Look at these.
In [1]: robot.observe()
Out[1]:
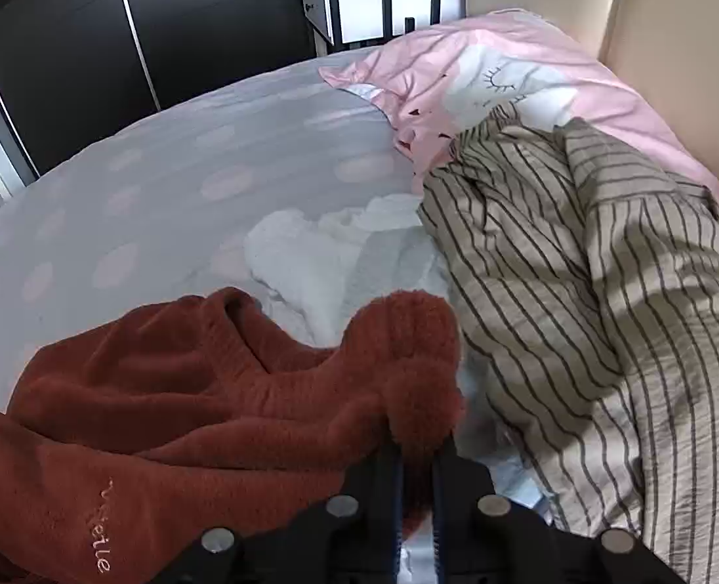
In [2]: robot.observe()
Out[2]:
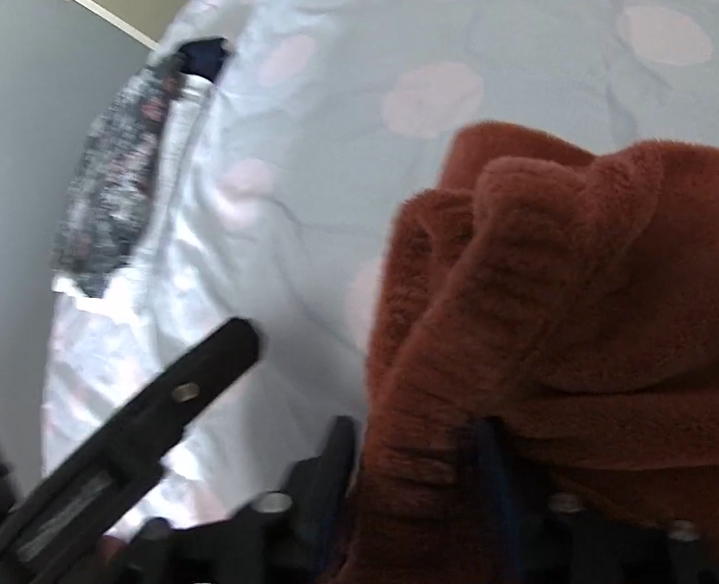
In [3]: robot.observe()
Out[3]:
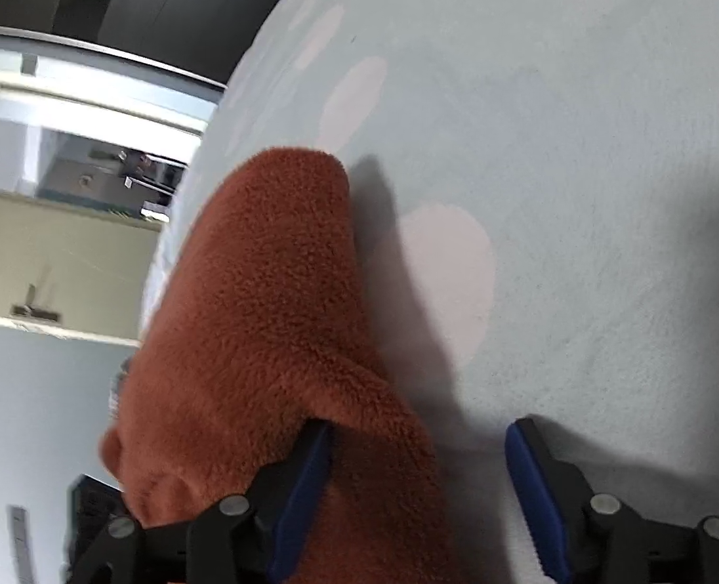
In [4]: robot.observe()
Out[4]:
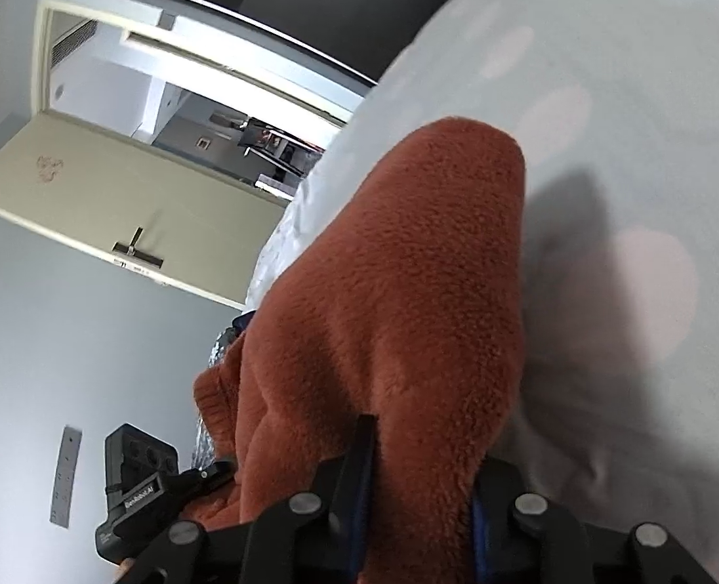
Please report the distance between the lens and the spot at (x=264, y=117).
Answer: The range from the camera to the spot at (x=264, y=117) is 327.7 cm.
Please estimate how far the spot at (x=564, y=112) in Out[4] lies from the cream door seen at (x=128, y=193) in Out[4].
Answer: As the crow flies, the spot at (x=564, y=112) in Out[4] to the cream door seen at (x=128, y=193) in Out[4] is 220.2 cm.
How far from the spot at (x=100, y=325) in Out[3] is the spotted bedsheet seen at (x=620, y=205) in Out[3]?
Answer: Measured point to point, the spotted bedsheet seen at (x=620, y=205) in Out[3] and the spot at (x=100, y=325) in Out[3] are 201.2 cm apart.
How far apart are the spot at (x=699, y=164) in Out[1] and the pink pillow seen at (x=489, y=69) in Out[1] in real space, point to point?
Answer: In the real scene, the spot at (x=699, y=164) in Out[1] and the pink pillow seen at (x=489, y=69) in Out[1] are separated by 33.6 cm, point to point.
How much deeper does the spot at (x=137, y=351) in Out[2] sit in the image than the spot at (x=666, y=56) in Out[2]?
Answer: Measured from the camera, the spot at (x=137, y=351) in Out[2] sits behind the spot at (x=666, y=56) in Out[2] by 20.3 cm.
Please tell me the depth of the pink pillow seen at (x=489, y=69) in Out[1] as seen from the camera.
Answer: Along the camera's viewing axis, the pink pillow seen at (x=489, y=69) in Out[1] is 52.2 cm out.
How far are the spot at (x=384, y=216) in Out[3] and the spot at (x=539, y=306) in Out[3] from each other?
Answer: The segment joining the spot at (x=384, y=216) in Out[3] and the spot at (x=539, y=306) in Out[3] has a length of 8.3 cm.
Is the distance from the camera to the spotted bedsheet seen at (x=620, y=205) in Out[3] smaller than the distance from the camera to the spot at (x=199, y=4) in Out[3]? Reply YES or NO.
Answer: YES
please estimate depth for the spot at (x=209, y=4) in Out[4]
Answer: The spot at (x=209, y=4) in Out[4] appears at a camera distance of 143.4 cm.
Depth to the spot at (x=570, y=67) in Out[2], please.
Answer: The scene depth at the spot at (x=570, y=67) in Out[2] is 24.3 cm.
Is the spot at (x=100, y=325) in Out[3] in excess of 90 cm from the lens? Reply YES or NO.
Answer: YES
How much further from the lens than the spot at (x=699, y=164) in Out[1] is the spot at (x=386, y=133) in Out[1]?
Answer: The distance from the camera to the spot at (x=386, y=133) in Out[1] minus the distance to the spot at (x=699, y=164) in Out[1] comes out to 20.5 cm.
